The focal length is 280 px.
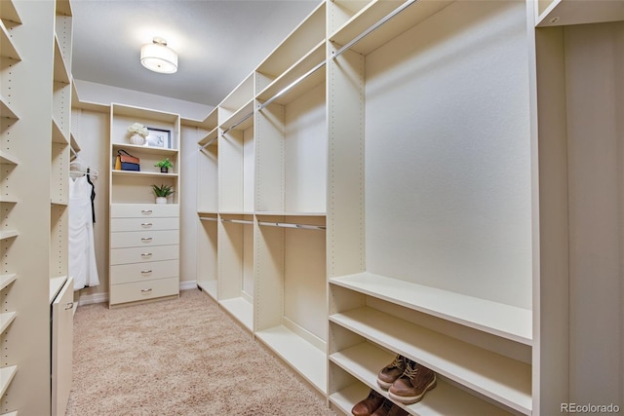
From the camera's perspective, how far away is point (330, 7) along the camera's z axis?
1.53 m

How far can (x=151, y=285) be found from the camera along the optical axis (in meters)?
3.16

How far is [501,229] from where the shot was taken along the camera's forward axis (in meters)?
1.07

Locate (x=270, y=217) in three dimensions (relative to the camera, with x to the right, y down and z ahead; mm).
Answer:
(-345, 81, 2320)

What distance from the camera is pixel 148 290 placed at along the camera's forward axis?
3150 millimetres

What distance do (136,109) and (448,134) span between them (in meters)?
3.34

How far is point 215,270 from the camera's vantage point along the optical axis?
12.7ft

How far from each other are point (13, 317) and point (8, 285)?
123 mm

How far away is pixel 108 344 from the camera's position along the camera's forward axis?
7.20 feet

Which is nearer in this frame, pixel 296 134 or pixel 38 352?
pixel 38 352

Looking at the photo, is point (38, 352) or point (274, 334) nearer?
point (38, 352)

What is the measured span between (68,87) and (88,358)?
6.04ft

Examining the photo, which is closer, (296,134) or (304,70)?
(304,70)

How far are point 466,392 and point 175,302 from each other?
303 centimetres

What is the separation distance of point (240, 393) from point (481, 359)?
50.7 inches

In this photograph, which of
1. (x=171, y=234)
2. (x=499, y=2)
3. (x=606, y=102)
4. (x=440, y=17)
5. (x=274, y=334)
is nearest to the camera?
(x=606, y=102)

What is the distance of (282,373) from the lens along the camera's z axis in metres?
1.80

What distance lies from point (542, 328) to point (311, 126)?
69.4 inches

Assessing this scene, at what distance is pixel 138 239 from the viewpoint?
308 centimetres

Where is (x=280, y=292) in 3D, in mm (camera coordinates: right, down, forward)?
(-273, 730, 2398)

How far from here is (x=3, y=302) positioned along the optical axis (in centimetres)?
109

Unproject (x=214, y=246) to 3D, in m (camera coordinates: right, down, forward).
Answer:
(-1.34, 0.54, 3.85)

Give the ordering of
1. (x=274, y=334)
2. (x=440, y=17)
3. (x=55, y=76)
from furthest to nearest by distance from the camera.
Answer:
1. (x=274, y=334)
2. (x=55, y=76)
3. (x=440, y=17)
